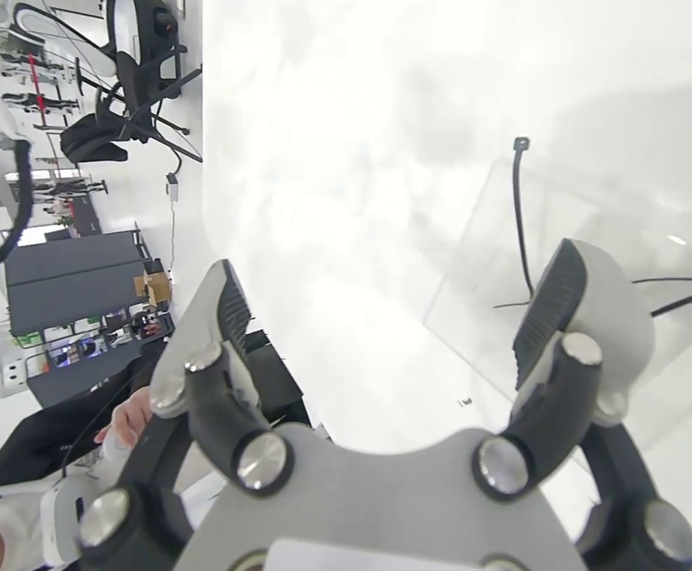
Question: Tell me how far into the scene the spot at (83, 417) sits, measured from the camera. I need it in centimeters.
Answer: Looks like 90.0 cm.

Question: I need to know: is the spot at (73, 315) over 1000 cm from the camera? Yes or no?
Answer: no

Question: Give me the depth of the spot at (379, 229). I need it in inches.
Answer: Approximately 8.8 in.

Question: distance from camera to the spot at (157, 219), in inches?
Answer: It's 160.6 in away.

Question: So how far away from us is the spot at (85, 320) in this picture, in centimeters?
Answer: Its depth is about 460.7 cm.

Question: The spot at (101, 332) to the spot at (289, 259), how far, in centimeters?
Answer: Estimated: 537.8 cm.

